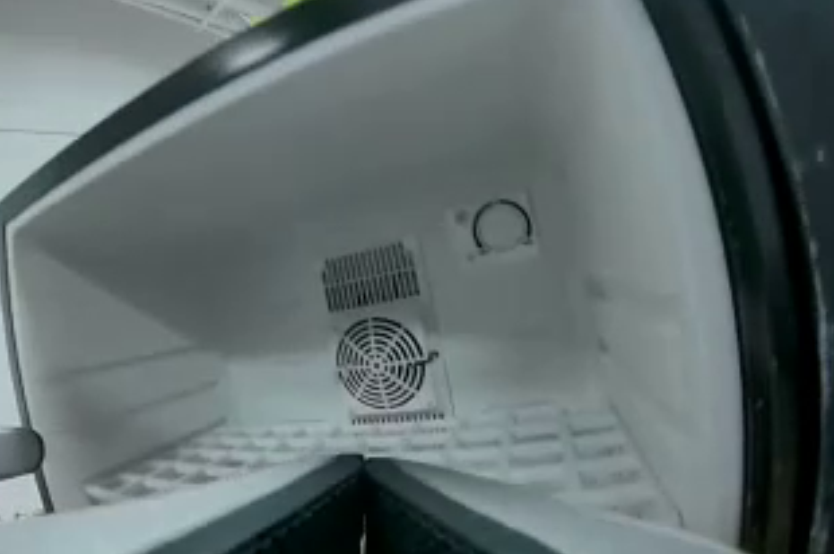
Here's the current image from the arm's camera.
| the round fan grille depth | 34.8 cm. |
| the round fan grille width | 8.5 cm. |
